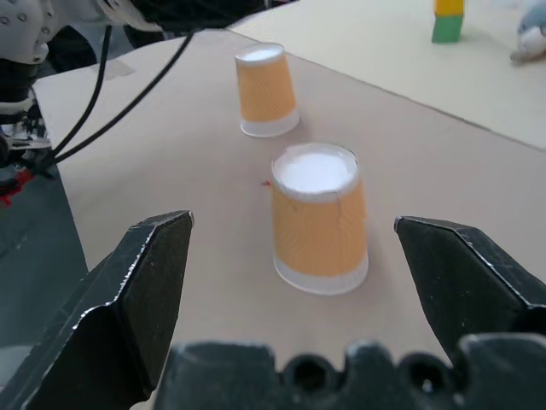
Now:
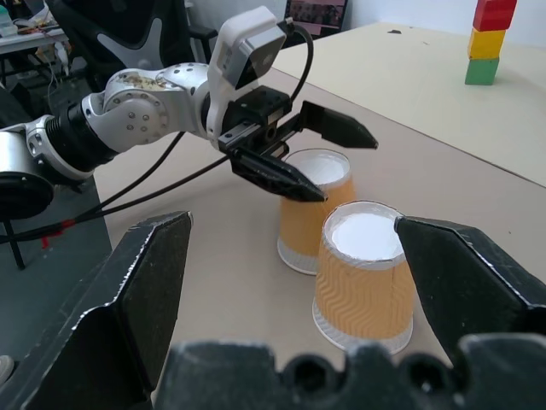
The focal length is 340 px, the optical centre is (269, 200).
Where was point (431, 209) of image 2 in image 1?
[390, 159]
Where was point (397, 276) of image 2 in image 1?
[343, 209]
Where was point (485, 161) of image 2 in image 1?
[445, 113]
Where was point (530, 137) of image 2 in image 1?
[489, 90]
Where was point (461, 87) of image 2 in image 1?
[426, 45]
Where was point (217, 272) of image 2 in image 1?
hidden
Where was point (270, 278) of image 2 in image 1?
[230, 228]
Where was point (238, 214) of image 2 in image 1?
[200, 172]
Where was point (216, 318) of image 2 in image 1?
hidden
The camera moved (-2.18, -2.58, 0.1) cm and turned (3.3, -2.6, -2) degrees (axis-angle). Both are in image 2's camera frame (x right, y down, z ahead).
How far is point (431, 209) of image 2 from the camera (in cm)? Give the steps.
In image 1: (390, 159)
Lens distortion: small
With the camera's turn undone = (390, 159) rotated by (-3.3, 2.6, 2) degrees = (408, 183)
Shift in y = 183 - 209 = -26 px
Pixels from centre = 183 - 200 = -17 px
Depth = (focal length × move down - pixels from centre × move ahead) / shift = (340 × (-2.58) - (-17) × 0.1) / (-26) = (-877.2 - (-1.7)) / (-26) = -875.5 / (-26) = 33.7 cm
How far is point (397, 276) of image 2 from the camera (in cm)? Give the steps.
In image 1: (343, 209)
Lens distortion: small
With the camera's turn undone = (343, 209) rotated by (-3.3, 2.6, 2) degrees = (359, 232)
Shift in y = 232 - 276 = -44 px
Pixels from centre = 232 - 200 = 32 px
Depth = (focal length × move down - pixels from centre × move ahead) / shift = (340 × (-2.58) - 32 × 0.1) / (-44) = (-877.2 - 3.2) / (-44) = -880.4 / (-44) = 20.0 cm
